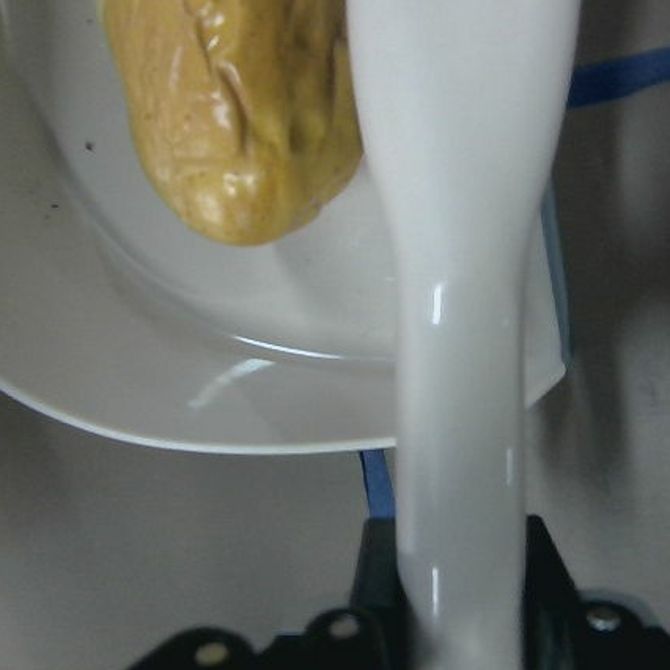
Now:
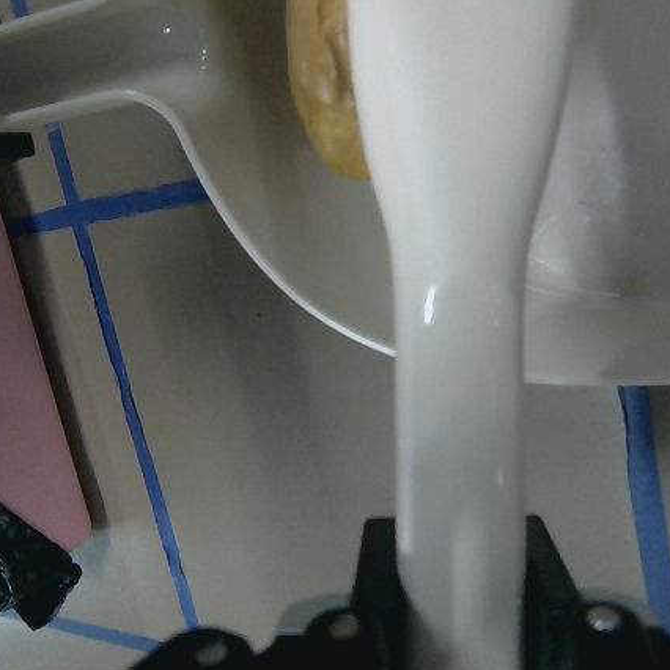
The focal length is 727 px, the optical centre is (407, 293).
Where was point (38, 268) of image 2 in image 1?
out of view
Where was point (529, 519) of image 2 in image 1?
on the gripper
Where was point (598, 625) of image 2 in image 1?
on the gripper
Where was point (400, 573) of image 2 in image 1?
on the gripper
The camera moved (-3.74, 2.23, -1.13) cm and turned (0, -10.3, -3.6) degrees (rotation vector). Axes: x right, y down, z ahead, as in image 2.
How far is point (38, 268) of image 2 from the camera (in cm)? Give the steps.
In image 1: out of view, so can't triangulate
Depth by eye ≈ 36.6 cm
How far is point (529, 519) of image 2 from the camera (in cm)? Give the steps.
In image 1: it moves with the camera, so can't triangulate
Depth by eye ≈ 15.5 cm
